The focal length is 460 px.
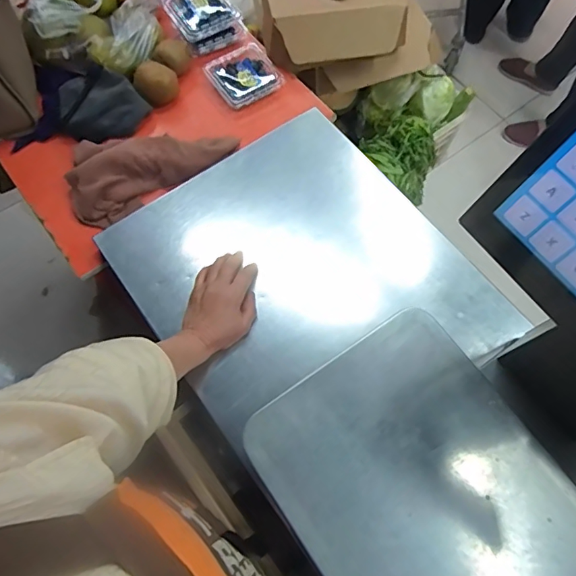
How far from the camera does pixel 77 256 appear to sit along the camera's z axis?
79.8cm

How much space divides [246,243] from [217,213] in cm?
7.4

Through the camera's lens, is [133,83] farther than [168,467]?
Yes

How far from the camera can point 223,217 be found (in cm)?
76.5

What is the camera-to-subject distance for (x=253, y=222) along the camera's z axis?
0.763 m

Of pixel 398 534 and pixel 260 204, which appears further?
pixel 260 204

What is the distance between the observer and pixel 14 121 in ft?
2.834

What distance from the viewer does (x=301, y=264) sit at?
750 mm

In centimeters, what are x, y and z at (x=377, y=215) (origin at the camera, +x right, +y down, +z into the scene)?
(15.1, -12.3, 78.5)

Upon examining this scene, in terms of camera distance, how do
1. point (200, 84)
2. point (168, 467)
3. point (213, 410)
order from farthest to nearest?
point (200, 84)
point (168, 467)
point (213, 410)

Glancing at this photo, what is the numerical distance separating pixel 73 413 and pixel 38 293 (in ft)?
5.072

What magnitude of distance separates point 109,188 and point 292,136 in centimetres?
32.8

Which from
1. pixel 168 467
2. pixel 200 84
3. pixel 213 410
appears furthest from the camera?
pixel 200 84

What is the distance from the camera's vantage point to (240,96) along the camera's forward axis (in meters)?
0.900

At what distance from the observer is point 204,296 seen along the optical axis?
2.170ft

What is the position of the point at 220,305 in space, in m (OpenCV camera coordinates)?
(-0.093, 0.025, 0.644)

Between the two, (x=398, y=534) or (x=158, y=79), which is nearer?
(x=398, y=534)

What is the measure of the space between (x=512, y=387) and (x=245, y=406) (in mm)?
371

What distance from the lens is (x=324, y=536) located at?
52.5 centimetres

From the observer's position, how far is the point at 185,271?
0.727 m

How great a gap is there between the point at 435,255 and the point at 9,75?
855 mm

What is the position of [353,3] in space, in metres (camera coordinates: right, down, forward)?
(0.127, -0.553, 0.904)

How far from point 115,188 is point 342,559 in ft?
2.168
